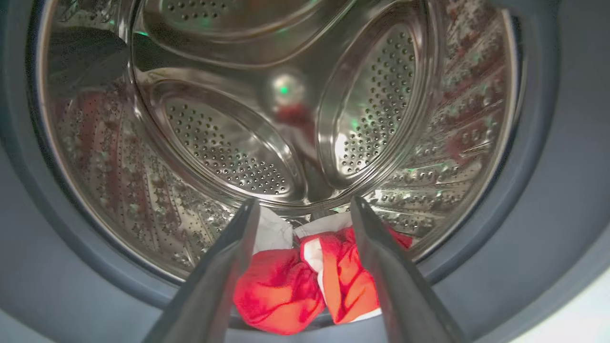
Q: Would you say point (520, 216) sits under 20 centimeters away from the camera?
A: Yes.
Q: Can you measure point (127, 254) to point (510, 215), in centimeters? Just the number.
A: 29.2
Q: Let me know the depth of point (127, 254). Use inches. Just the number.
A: 8.1
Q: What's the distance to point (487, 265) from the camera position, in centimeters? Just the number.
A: 13.7
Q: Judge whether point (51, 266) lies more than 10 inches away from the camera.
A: No.
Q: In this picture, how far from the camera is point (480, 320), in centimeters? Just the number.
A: 13.9
